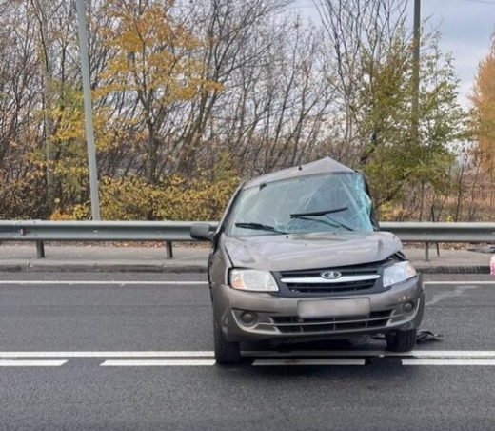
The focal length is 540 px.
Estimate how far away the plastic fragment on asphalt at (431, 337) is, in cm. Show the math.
Edge pixels: (416, 339), (443, 335)
True size ≈ 26.2 cm
Apparent size = √((443 − 416)² + (339 − 335)²) = 27 px
Distance = focal length × true size / apparent size = 540 × 26.2 / 27 = 524.0 cm
